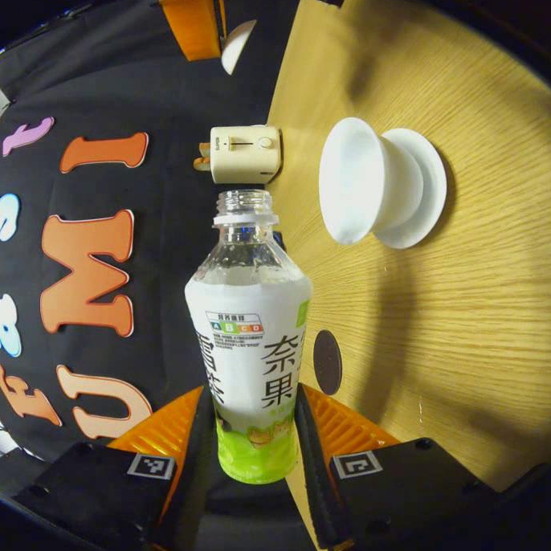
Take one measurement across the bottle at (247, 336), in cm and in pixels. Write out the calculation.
Real size: about 4.4 cm
Edges: (200, 346), (304, 325)
Apparent size = sqrt((304 - 200)^2 + (346 - 325)^2) = 106 px
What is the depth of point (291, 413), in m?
0.12
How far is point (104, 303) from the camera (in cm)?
59.0
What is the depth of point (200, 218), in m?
0.65
